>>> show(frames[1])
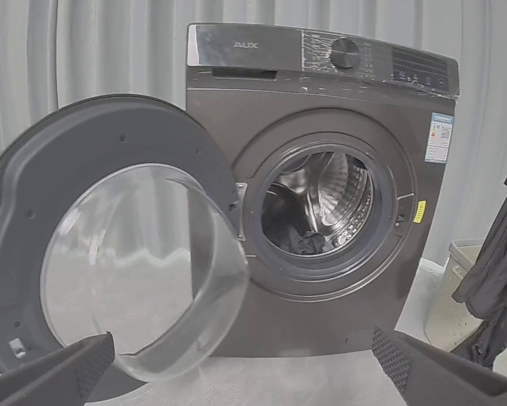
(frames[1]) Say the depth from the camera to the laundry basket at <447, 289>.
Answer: 73.7 centimeters.
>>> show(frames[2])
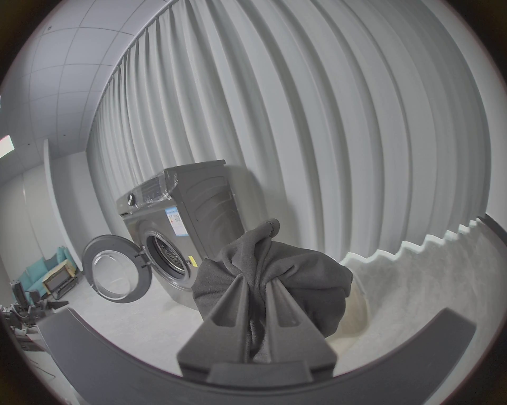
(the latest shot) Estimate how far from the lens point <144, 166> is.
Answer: 113.6 centimeters.
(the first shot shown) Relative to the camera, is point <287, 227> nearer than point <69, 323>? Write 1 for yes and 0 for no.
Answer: 0
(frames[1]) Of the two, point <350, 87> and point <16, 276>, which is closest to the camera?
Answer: Point <16, 276>.
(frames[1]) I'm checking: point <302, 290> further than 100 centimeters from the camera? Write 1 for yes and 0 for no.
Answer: 0
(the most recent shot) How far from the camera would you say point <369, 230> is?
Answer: 67.1 centimeters.
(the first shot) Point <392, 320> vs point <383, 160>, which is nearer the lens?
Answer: Point <383, 160>.
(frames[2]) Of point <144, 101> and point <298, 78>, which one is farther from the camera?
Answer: Point <144, 101>.
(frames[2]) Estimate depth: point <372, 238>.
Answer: 67.1 centimeters.
